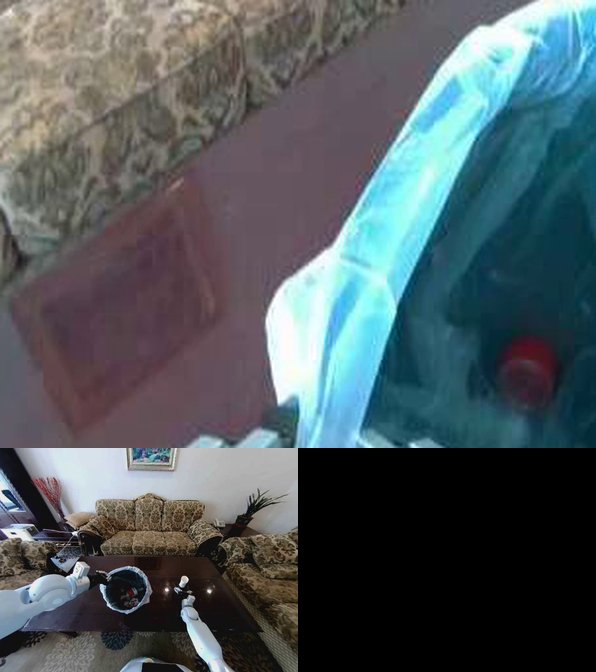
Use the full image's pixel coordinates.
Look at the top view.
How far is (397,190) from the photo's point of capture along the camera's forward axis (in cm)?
19.9

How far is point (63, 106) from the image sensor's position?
1215 millimetres

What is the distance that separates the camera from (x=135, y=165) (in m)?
1.281

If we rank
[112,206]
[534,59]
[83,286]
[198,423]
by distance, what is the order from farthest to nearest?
[112,206] → [83,286] → [198,423] → [534,59]

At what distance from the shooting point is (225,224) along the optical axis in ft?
2.819

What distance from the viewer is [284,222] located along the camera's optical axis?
842mm

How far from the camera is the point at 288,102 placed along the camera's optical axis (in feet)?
3.308

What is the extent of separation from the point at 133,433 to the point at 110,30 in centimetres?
87.9

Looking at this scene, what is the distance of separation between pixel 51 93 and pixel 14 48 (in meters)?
0.246

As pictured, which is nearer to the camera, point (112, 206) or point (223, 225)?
point (223, 225)

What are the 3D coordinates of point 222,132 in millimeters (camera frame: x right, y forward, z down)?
(-163, 1345, -148)

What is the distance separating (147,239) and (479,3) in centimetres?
64.6

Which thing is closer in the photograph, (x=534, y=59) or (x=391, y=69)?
(x=534, y=59)

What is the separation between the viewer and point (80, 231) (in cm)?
127.0

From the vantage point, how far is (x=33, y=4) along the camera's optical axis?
5.049ft

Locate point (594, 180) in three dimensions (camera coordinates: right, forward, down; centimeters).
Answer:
(12.4, 27.0, -1.4)

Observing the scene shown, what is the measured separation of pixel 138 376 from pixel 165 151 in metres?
0.639

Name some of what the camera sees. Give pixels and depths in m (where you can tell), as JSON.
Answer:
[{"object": "liner", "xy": [420, 186], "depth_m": 0.198}, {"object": "red-capped bottle", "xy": [524, 368]}]
